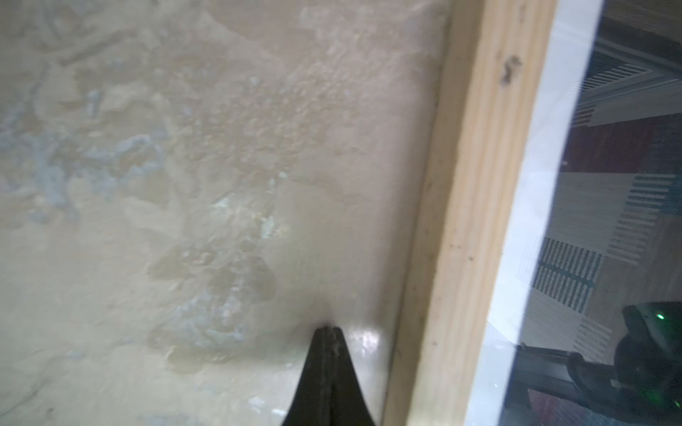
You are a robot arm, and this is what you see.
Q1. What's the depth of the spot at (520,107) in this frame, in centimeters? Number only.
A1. 7.2

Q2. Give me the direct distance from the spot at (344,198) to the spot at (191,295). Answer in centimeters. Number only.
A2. 7.1

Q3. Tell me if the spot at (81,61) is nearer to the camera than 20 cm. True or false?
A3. True

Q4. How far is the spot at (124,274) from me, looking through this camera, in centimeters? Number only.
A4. 9.3

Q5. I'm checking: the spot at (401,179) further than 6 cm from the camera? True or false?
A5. True

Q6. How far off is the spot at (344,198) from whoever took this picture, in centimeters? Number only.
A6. 9.1

